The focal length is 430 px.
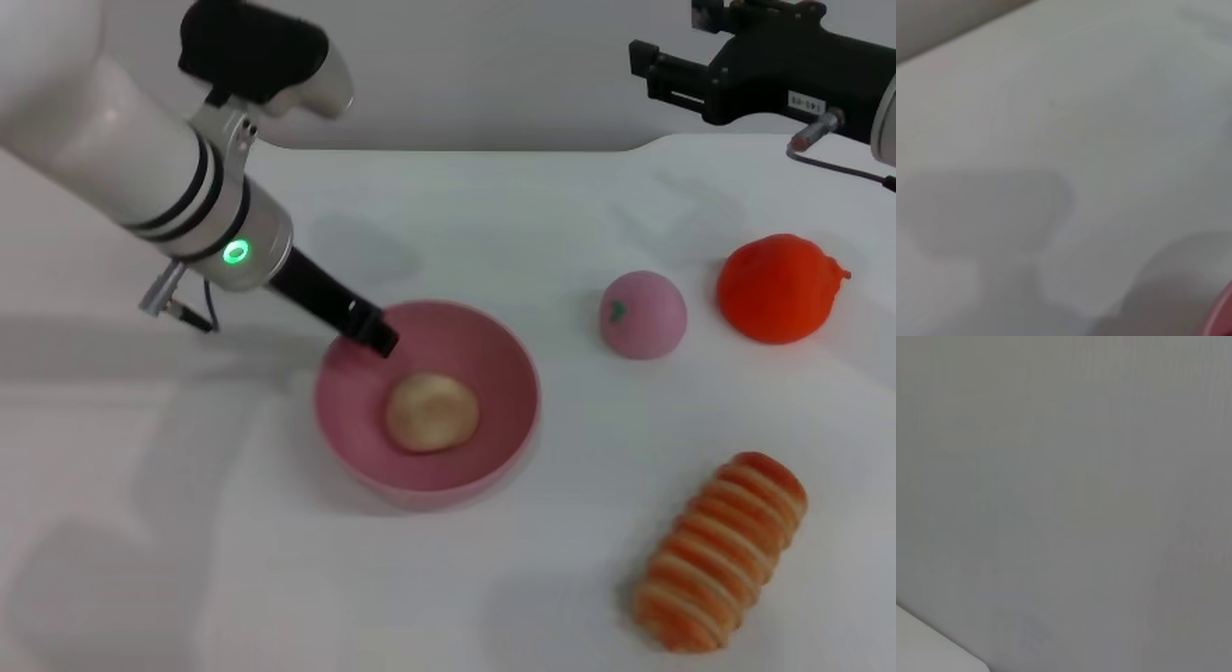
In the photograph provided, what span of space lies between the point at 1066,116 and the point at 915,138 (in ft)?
0.320

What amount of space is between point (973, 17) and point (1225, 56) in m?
0.196

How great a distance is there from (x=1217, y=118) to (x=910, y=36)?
0.227m

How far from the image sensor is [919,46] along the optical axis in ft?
1.070

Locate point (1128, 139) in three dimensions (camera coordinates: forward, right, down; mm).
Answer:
(286, 44, -19)

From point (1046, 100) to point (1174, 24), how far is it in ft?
0.410

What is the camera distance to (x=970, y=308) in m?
0.233

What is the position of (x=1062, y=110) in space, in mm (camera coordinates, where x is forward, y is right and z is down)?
(291, -1, -39)

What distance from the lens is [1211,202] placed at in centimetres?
27.1

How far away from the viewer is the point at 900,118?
27.9 cm

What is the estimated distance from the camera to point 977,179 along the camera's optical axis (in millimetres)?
265

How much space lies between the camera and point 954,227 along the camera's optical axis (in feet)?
0.823

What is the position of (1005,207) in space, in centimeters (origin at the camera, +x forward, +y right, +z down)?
(25.8, -3.5, 2.4)

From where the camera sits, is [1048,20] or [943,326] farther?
[1048,20]

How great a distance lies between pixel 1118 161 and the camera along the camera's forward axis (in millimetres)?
278

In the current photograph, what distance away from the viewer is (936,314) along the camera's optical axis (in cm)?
23.1

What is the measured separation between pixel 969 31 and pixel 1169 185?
0.200 m

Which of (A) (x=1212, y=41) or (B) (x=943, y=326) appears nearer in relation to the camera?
(B) (x=943, y=326)

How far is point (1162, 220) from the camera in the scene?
0.263 meters
